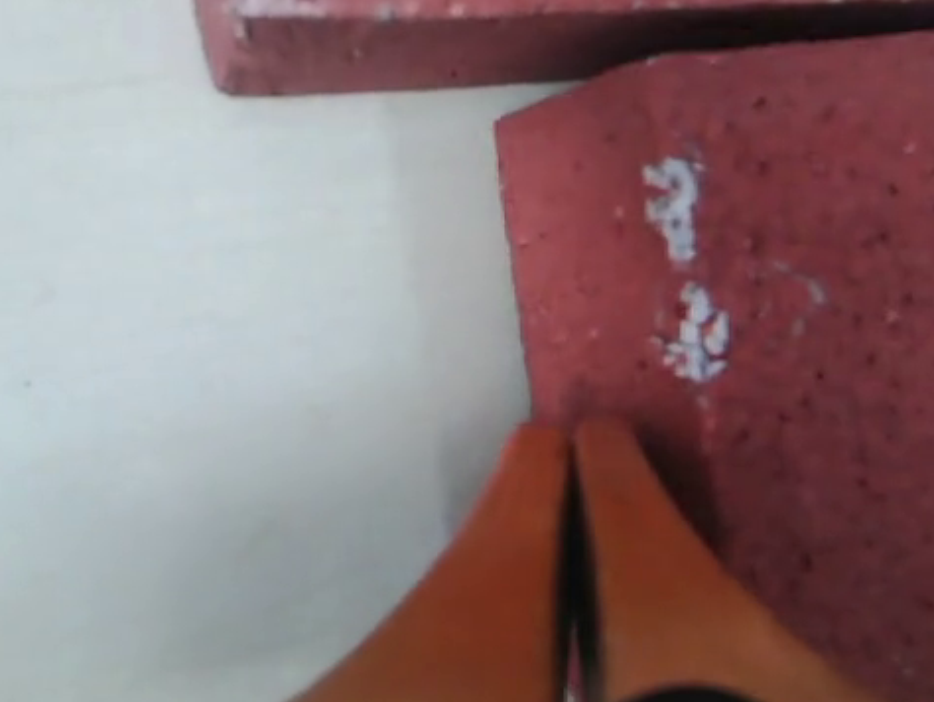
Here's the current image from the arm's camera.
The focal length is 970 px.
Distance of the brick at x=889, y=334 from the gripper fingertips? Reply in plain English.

approx 4.3 cm

